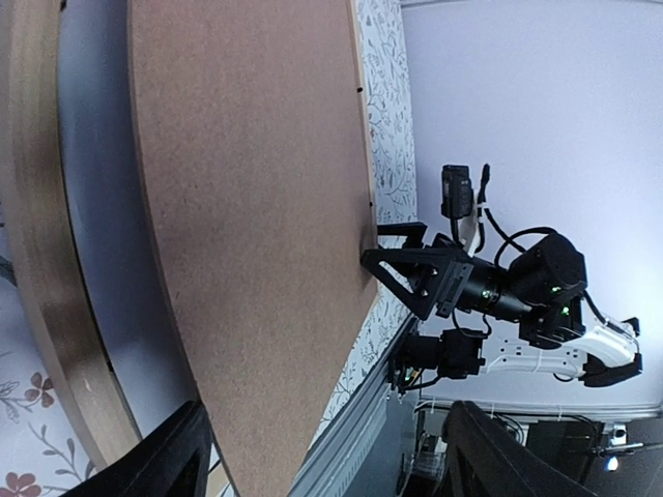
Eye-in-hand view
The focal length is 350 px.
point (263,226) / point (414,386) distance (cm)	58.6
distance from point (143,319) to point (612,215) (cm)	85.1
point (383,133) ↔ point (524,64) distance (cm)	44.6
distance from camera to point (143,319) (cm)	14.1
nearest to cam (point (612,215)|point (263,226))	point (263,226)
